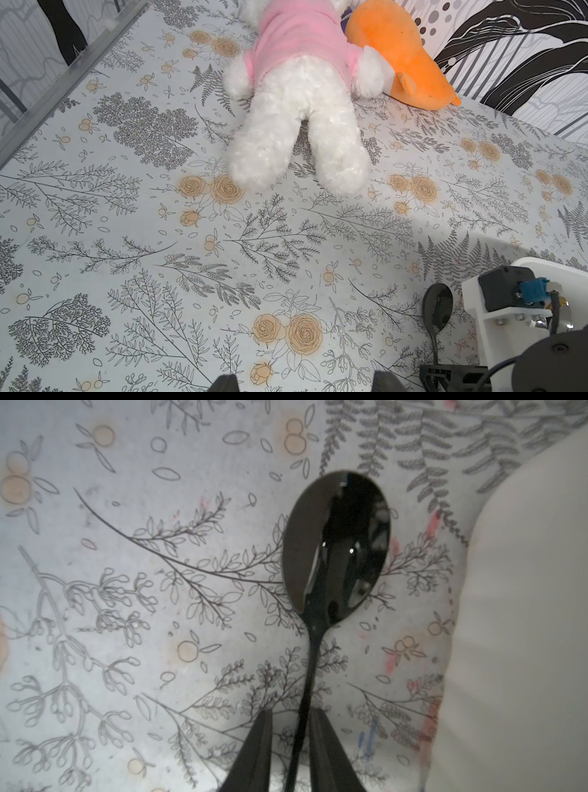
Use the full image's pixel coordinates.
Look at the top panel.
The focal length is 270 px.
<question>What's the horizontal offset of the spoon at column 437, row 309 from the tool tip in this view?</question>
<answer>right: 15.3 cm</answer>
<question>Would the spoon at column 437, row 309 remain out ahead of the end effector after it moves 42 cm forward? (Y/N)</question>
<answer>N</answer>
